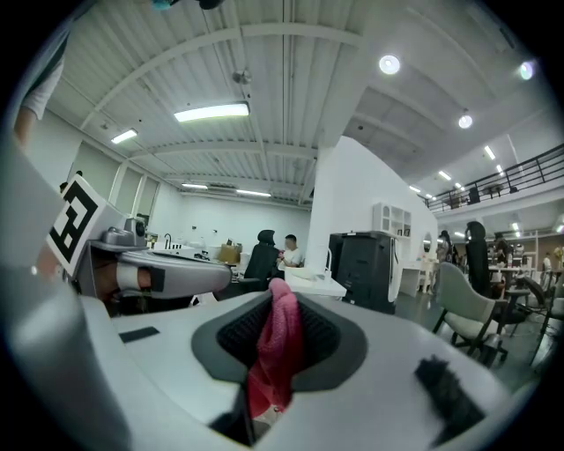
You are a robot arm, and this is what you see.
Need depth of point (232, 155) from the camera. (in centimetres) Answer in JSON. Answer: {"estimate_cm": 277.1}
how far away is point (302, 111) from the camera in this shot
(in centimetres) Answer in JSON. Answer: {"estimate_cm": 148.3}
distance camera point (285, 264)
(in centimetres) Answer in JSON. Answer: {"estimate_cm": 213.1}
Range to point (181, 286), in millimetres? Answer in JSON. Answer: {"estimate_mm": 93}
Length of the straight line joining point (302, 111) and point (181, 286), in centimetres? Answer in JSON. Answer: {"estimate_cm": 218.6}
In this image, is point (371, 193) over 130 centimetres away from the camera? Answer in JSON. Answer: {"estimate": true}
